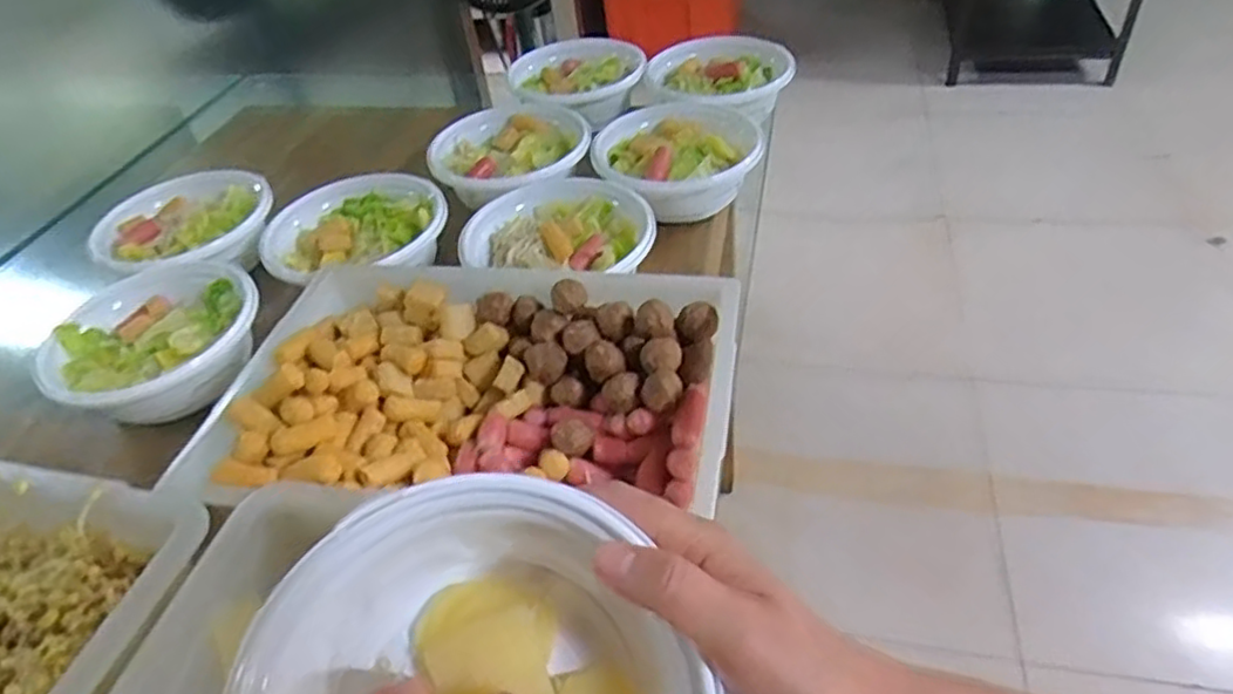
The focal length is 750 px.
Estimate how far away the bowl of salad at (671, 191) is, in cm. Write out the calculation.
Edge pixels: (590, 153), (765, 153)
True span ≈ 17.4 cm
Span in the image = 765 - 590 = 175 px
Distance from the camera = focal length · true span / span in the image = 750 · 17.4 / 175 = 74.6 cm
